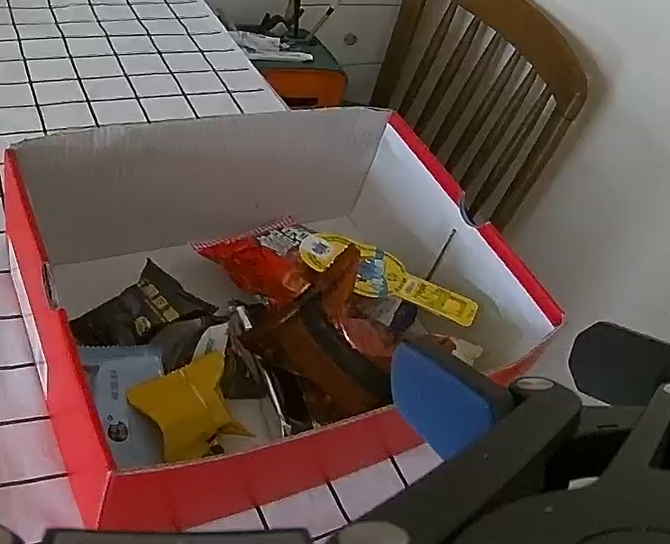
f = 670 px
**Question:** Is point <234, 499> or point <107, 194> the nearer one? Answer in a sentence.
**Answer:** Between point <234, 499> and point <107, 194>, the one more in the foreground is point <234, 499>.

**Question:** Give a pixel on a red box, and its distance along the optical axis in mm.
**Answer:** <257, 467>, 295 mm

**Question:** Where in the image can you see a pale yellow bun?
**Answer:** I can't see the pale yellow bun here.

